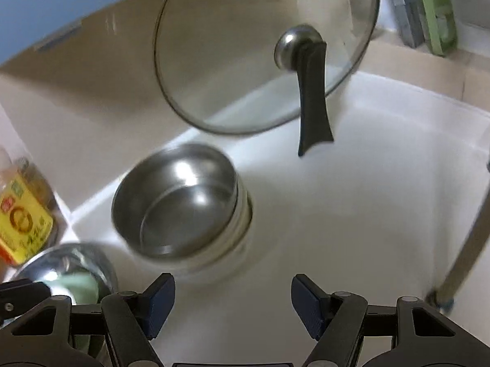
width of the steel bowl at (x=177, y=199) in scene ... 11.2 centimeters.
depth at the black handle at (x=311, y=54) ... 30.3 centimeters.
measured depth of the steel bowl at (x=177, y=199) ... 29.7 centimeters.
